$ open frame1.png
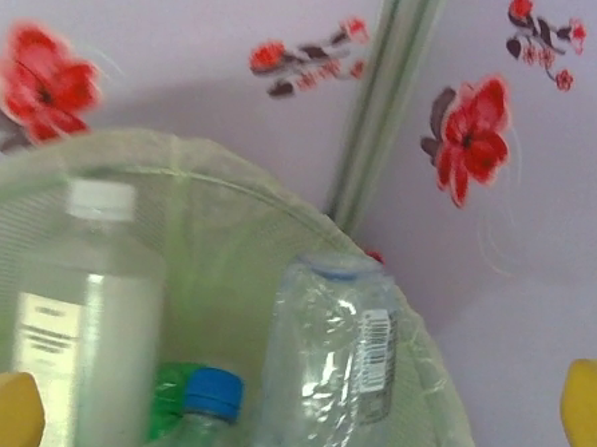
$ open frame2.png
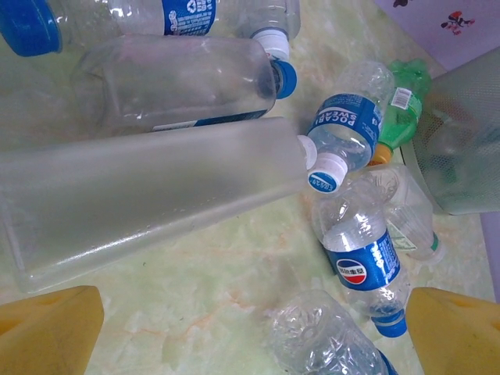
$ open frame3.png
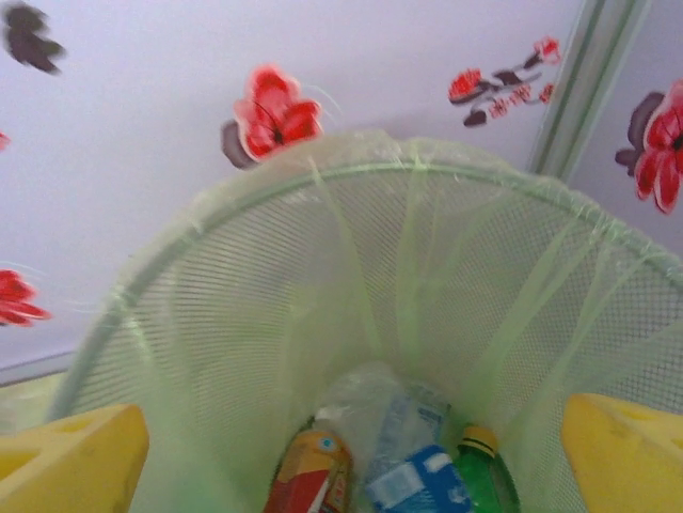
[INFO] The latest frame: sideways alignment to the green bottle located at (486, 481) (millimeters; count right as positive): 117
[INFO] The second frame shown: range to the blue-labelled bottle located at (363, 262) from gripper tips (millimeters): 186
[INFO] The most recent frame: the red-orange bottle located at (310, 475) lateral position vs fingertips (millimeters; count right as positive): -29
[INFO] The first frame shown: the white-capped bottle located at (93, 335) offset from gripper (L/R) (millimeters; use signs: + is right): -89
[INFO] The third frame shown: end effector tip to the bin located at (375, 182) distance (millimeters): 157
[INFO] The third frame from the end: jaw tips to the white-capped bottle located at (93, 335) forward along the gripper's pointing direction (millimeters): 112
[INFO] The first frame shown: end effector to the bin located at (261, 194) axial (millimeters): 170
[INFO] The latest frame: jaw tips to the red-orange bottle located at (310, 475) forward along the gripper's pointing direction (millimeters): 155
